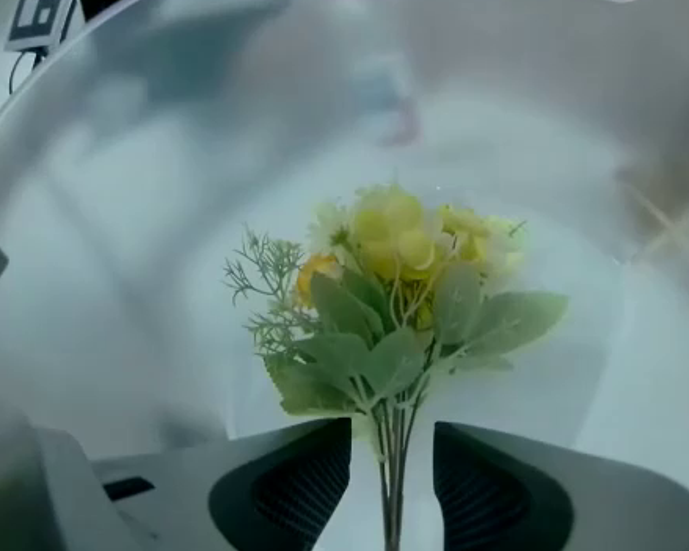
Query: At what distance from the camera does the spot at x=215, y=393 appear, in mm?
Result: 210
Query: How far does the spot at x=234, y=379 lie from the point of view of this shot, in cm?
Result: 20.6
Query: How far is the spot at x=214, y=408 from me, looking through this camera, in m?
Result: 0.206
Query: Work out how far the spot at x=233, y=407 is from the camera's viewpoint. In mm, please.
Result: 199
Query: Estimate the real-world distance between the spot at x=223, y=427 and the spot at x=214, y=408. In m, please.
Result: 0.021
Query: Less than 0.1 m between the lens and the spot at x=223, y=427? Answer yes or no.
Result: No
